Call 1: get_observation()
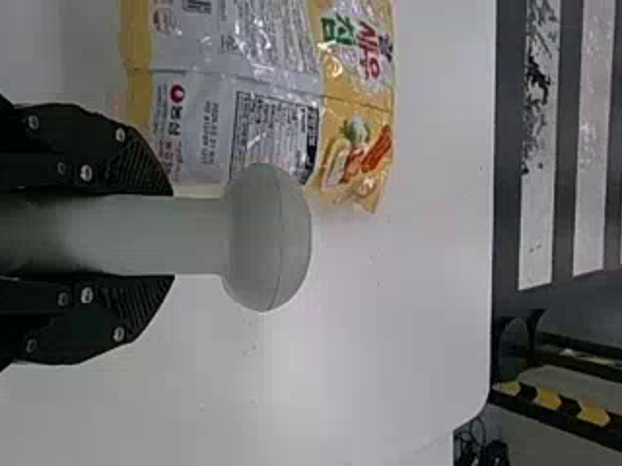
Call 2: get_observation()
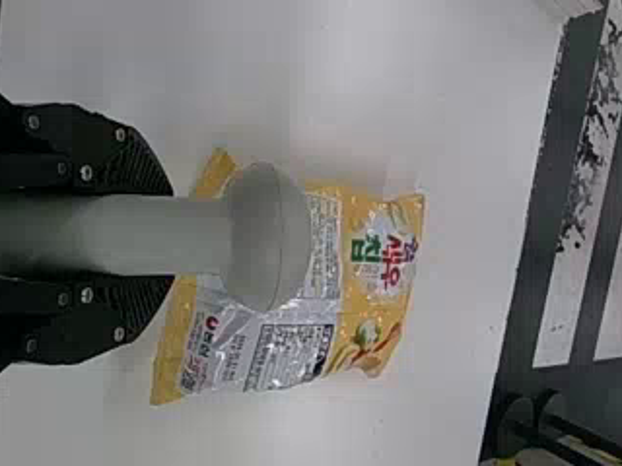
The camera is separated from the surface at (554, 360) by 234.0 centimetres.
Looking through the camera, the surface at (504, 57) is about 50.7 centimetres away.
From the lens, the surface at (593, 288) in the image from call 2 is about 248.3 centimetres away.
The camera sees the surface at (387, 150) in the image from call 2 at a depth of 42.2 centimetres.
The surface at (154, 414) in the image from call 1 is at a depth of 29.2 centimetres.
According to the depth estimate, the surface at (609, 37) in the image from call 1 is 290.7 centimetres from the camera.
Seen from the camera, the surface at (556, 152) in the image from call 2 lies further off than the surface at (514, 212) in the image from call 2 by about 147.8 centimetres.
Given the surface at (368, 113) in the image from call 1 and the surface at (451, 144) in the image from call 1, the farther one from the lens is the surface at (451, 144) in the image from call 1.
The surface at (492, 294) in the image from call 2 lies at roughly 56.4 centimetres from the camera.
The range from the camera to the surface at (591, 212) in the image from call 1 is 286.5 centimetres.
